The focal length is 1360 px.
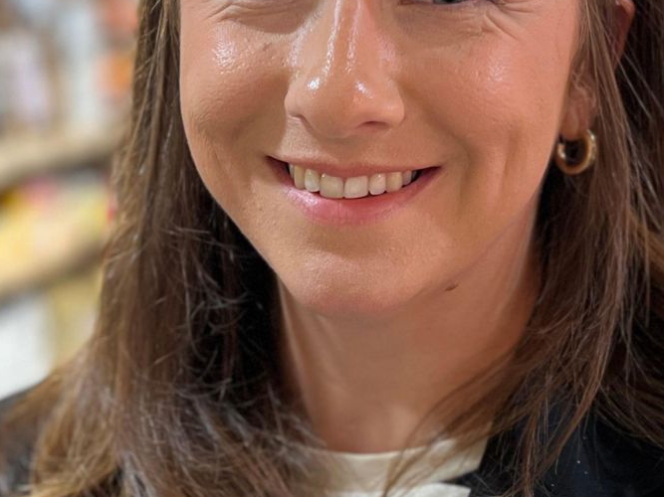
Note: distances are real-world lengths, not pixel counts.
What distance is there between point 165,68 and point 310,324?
0.89ft

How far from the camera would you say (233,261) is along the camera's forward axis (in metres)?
1.32

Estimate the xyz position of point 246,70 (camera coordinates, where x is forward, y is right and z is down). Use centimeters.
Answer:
(103, -7, -14)

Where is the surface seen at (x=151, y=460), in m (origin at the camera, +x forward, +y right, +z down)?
(1.24, -0.16, 0.19)

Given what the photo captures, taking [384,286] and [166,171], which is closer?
[384,286]

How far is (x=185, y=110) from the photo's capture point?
108cm

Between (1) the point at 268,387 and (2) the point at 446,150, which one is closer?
(2) the point at 446,150

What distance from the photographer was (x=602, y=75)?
1.13 meters

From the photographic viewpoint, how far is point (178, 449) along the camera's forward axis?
124 centimetres

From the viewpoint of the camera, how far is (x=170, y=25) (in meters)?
1.21

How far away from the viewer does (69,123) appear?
14.7 ft

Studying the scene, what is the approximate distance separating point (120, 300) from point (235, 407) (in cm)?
17

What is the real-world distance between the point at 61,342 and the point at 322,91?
3695 mm

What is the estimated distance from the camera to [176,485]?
3.99ft

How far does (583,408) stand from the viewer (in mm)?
1114

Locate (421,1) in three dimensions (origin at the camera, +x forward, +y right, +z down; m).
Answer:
(1.01, 0.07, -0.18)

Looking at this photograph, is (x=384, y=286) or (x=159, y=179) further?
(x=159, y=179)

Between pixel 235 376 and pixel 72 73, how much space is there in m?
3.40

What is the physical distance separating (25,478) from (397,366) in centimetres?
43

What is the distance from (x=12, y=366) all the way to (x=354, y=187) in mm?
3248

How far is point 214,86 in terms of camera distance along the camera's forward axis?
41.2 inches
